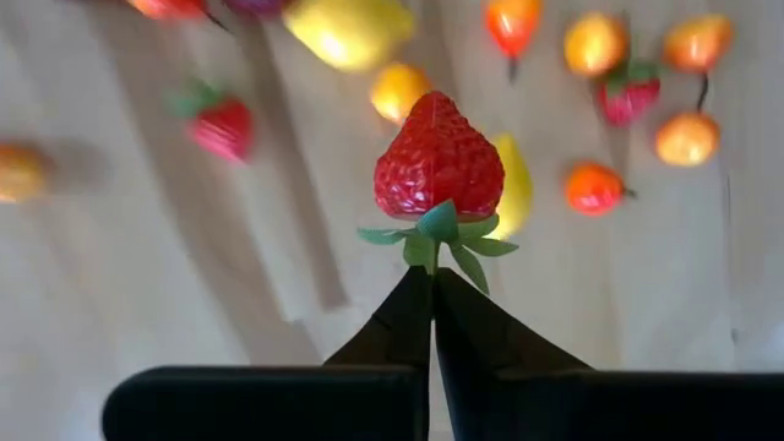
Question: Would you mind estimating how wide the red strawberry at 439,165 is (cm)?
Answer: Approx. 3.0 cm.

Question: What's the z-distance of the yellow lemon at 352,31 from the camera (cm)?
Answer: Approx. 19.3 cm.

